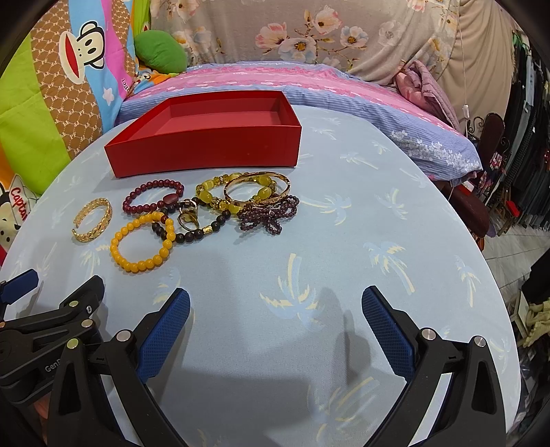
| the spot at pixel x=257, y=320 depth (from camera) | 12.4 cm |
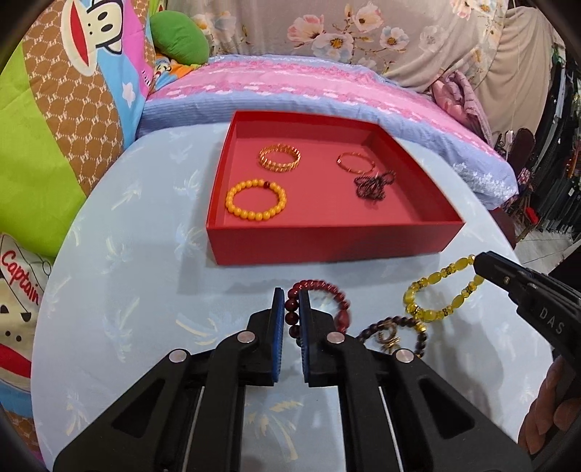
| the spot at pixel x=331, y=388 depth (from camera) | 12.8 cm |
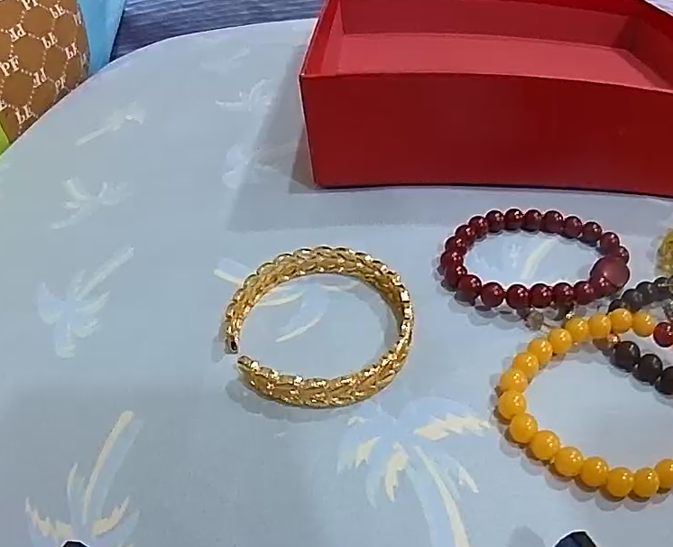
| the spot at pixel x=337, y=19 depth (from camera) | 37.4 cm |
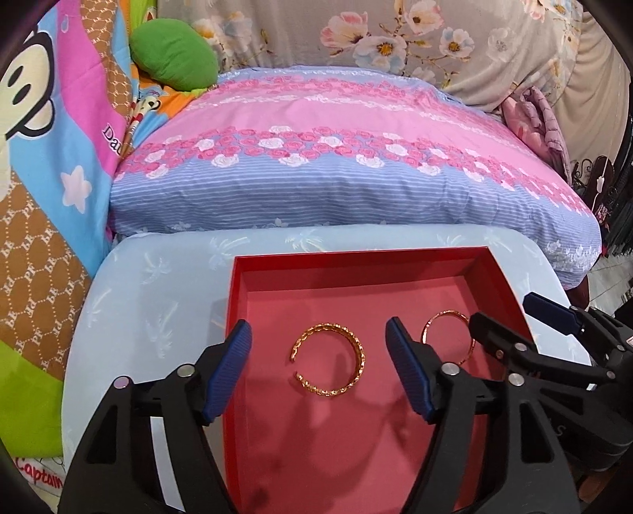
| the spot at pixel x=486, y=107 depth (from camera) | 74.9 cm |
